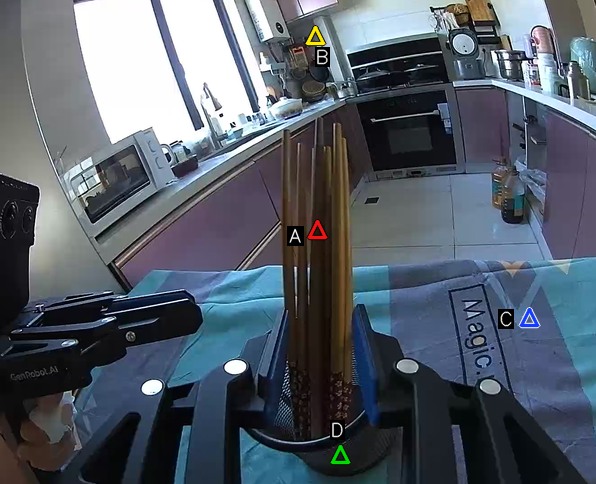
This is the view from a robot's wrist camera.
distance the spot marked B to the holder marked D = 3.05 meters
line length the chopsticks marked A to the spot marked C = 0.22 meters
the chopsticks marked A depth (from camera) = 0.15 meters
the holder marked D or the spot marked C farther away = the spot marked C
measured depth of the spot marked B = 2.23 meters
